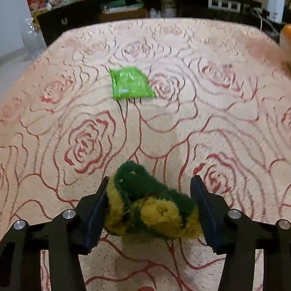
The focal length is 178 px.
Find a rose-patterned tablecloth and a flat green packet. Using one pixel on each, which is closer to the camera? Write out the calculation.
Rose-patterned tablecloth: at (225, 120), depth ≈ 18.7 cm
Flat green packet: at (131, 82), depth ≈ 21.1 cm
Comparison: 18.7 < 21.1
Closer: rose-patterned tablecloth
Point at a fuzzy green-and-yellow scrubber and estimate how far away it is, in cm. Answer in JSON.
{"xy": [151, 207], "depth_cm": 8.5}
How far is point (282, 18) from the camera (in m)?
0.832
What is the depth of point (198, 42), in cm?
32.5
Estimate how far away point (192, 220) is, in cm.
9.0
